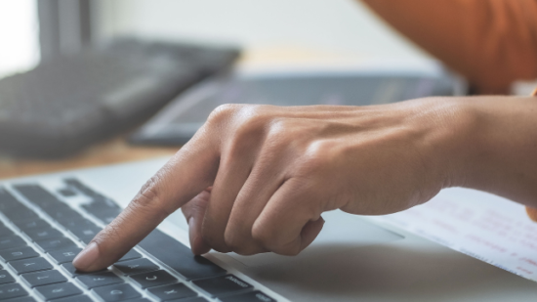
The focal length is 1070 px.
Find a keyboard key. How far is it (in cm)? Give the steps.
Pixel: (179, 257)
Edge pixels: (144, 237), (218, 275)
Apparent size = sqrt((218 - 144)^2 + (275 - 237)^2) = 83 px
Real size ≈ 3.9 cm
Depth = focal length * real size / apparent size = 1070 * 3.9 / 83 = 50.3 cm
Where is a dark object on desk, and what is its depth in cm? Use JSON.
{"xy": [64, 98], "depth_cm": 74.9}
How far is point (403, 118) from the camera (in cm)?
51.9
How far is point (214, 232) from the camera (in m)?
0.497
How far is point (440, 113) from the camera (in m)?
0.520
